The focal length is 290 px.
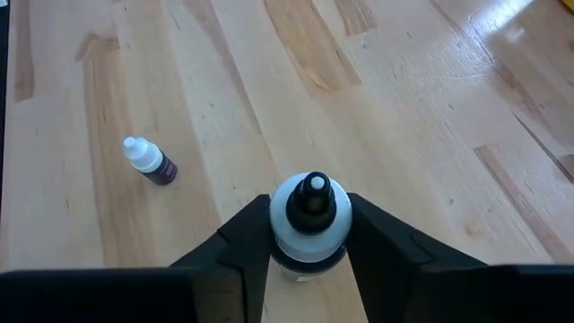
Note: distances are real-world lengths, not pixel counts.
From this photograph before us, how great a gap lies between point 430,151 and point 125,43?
0.266m

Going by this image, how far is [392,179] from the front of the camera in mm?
193

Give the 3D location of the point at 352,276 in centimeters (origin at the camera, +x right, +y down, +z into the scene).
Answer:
(3.9, 6.8, 17.0)

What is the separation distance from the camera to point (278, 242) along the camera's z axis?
3.70 inches

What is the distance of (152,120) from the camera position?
0.221 m

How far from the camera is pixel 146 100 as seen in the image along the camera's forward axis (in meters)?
0.229

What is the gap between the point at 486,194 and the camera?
7.32 inches

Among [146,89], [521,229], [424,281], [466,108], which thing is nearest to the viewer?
[424,281]

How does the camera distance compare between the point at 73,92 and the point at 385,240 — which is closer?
the point at 385,240

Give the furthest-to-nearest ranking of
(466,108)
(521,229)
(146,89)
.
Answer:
(146,89) > (466,108) > (521,229)

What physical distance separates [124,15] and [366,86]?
0.232 metres

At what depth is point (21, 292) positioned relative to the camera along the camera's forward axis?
0.112 feet

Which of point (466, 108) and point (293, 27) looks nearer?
point (466, 108)

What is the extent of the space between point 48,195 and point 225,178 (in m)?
0.124

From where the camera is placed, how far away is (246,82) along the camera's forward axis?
0.231 metres

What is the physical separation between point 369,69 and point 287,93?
6.8 cm

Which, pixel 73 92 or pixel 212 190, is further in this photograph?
pixel 73 92

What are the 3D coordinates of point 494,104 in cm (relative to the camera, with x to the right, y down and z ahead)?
(15.3, -4.1, 21.2)

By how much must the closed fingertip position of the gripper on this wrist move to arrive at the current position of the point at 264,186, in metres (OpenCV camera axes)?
(-0.025, -0.002, 0.086)

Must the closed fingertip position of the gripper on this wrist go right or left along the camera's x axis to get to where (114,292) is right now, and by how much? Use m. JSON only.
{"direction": "left", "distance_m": 0.031}

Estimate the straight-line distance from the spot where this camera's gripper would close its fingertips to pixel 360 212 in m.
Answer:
0.025

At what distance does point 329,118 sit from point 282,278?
0.374 feet

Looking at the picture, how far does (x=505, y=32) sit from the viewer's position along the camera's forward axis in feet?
0.785

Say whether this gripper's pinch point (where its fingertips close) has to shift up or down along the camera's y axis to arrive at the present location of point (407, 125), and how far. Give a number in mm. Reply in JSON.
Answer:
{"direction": "up", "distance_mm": 44}

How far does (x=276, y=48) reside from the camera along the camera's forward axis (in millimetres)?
244

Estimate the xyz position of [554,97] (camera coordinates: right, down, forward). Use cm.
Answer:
(19.8, -4.7, 21.2)

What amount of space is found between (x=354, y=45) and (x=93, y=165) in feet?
0.727
